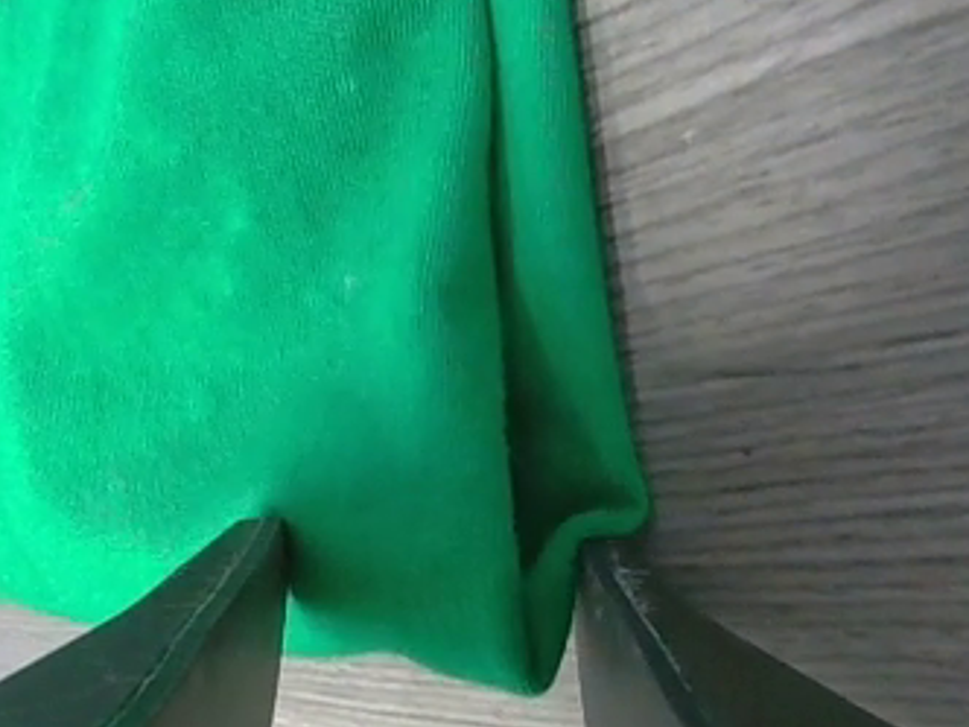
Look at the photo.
Prompt: if the hand moves 0.7 inches straight ahead, does it still fall short of the cloth seen at x=199, y=115
Yes or no?
Response: yes

Prompt: By how much, and which way, is the cloth seen at x=199, y=115 off to the side of the gripper in inches? No need to be exact. Number only. Positive means right.
Response: -1

